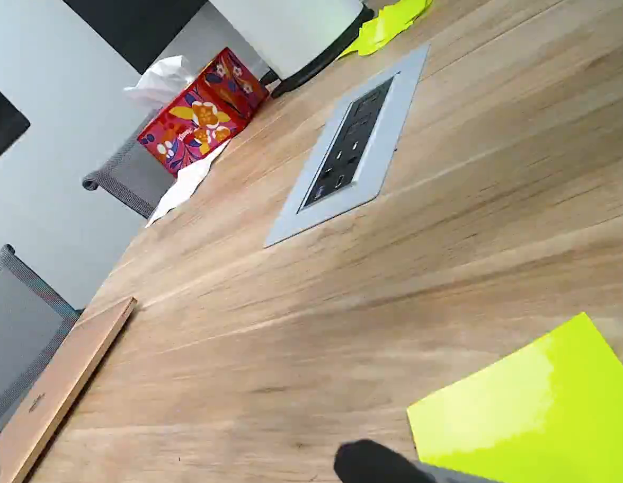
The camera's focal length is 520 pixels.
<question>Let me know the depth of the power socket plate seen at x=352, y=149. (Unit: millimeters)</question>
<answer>491 mm</answer>
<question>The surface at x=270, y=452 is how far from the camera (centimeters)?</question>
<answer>26 cm</answer>
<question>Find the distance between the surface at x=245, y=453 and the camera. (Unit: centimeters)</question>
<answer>27 cm</answer>
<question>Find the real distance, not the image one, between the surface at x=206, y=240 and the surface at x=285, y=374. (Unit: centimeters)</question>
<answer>33 cm</answer>
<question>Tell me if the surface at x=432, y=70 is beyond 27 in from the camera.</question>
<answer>no</answer>
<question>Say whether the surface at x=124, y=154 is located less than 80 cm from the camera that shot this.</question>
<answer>no</answer>
